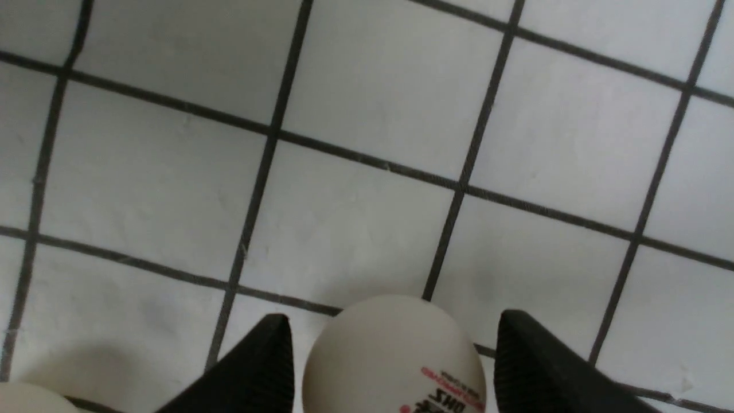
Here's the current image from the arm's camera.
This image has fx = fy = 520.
**What distance is the spot at 130,275 from the camera at in centimetres?**
13 cm.

**What's the distance to the spot at 295,133 from the camera position in centimetres?**
It's about 13 cm away.

**Please report the distance between the lens and the spot at 20,319. (in centimetres)**
It's about 13 cm away.

**How far apart are the spot at 130,275 and the spot at 599,291 in real space, point to point in centimetres?**
Looks like 12 cm.

**What's the distance from my viewpoint to the spot at 11,142 in centimetres?**
The depth is 12 cm.

**If you measured straight from the spot at 11,142 to the spot at 231,217 with a ruler, what would you get in centimetres?**
Around 5 cm.

**i need the depth for the spot at 687,109
(in centimetres)**
Roughly 13 cm from the viewpoint.

**What's the z-distance of the spot at 599,291 from the camera in centimetres?**
It's about 14 cm away.

